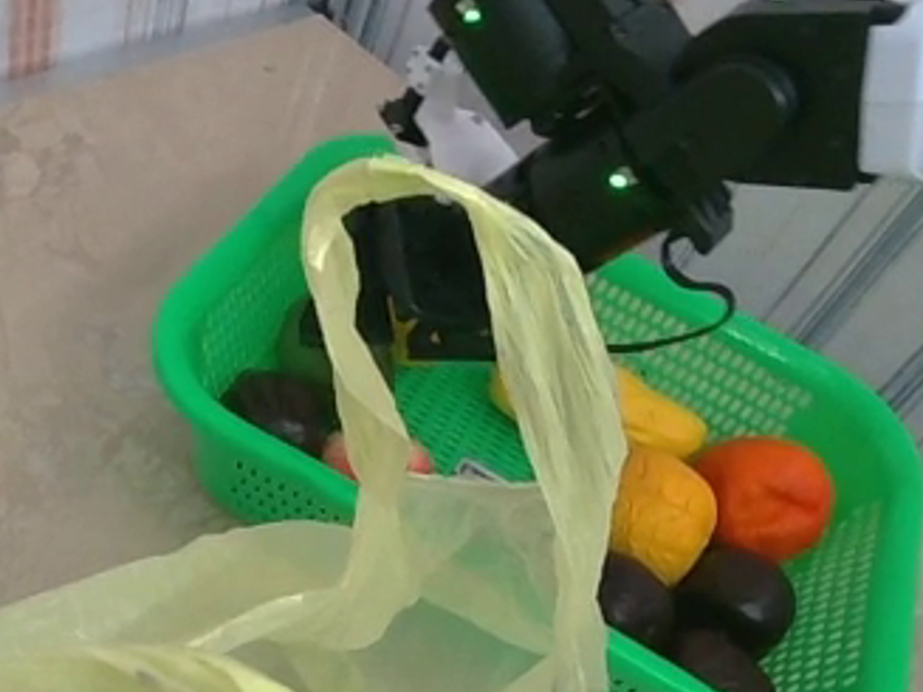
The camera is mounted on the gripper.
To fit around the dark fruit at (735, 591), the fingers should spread 2.2 inches.
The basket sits 24.8 inches from the camera.
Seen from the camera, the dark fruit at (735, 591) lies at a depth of 21.7 inches.
